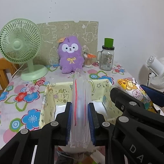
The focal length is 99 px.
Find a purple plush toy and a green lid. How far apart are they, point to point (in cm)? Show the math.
Purple plush toy: at (70, 54), depth ≈ 52.4 cm
Green lid: at (109, 42), depth ≈ 49.8 cm
Offset in the image plane ≈ 22.3 cm
Depth offset = 52.4 − 49.8 = 2.6 cm
Straight-line distance = √(offset in the image plane² + depth offset²) = √(22.3² + 2.6²) = 22.5 cm
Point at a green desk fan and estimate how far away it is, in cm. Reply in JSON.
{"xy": [21, 49], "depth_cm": 36.0}
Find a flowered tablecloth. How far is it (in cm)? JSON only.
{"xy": [26, 95], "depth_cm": 38.9}
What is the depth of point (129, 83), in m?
0.113
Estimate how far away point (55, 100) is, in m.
0.319
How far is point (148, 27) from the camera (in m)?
0.583
